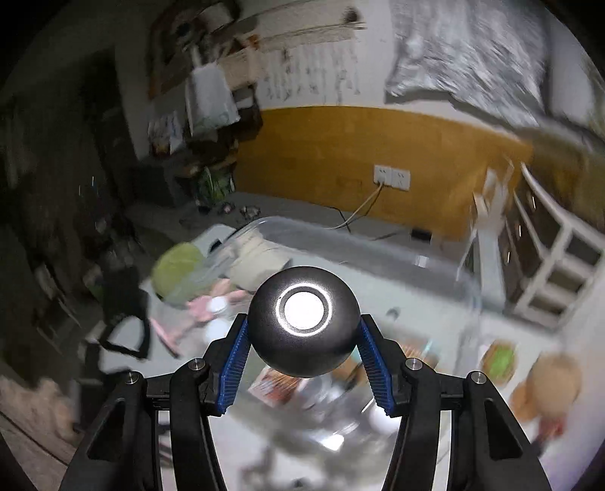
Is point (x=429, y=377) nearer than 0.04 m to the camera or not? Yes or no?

No

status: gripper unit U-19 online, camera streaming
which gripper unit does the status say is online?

The status says unit U-19 is online.

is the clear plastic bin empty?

No, there are several items in it.

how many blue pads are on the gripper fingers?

Two blue pads

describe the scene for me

A two-fingered black gripper with blue pads is in front of a clear plastic bin of assorted items on a white surface. Behind it is a wall with a yellowish-brown lower panel, a white socket and a hanging silvery sheet. The picture is blurry and dark toward the left.

